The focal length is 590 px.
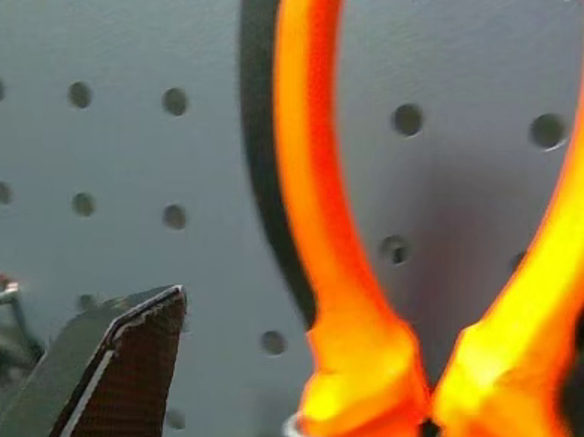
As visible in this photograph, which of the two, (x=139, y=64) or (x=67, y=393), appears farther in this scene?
(x=139, y=64)

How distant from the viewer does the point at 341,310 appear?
97 mm

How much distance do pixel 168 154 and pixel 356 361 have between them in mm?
76

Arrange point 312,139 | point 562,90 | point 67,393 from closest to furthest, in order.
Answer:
point 67,393
point 312,139
point 562,90

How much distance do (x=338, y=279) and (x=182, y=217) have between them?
66 millimetres

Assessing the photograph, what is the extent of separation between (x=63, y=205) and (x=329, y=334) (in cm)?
9.6

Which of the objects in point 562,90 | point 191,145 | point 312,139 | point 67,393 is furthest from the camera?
point 191,145

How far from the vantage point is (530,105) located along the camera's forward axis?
0.12 metres

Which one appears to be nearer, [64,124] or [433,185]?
[433,185]

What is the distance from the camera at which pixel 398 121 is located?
0.13m

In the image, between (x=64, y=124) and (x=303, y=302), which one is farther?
(x=64, y=124)

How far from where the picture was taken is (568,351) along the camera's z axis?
0.09 metres

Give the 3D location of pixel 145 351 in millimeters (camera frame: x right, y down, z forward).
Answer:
(-20, 19, 82)

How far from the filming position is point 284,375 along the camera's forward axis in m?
0.14

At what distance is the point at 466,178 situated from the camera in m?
0.12

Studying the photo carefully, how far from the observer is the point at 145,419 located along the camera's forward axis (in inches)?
3.18

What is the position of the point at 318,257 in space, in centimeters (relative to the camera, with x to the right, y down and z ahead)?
(0.4, 0.6, 9.3)

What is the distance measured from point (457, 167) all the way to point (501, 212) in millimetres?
13

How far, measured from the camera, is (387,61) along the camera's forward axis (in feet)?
0.41

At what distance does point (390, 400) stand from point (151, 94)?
9.3cm

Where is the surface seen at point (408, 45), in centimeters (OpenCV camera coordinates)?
(2.4, -3.6, 12.4)

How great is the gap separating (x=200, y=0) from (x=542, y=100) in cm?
7.8

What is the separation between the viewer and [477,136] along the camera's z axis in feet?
0.40
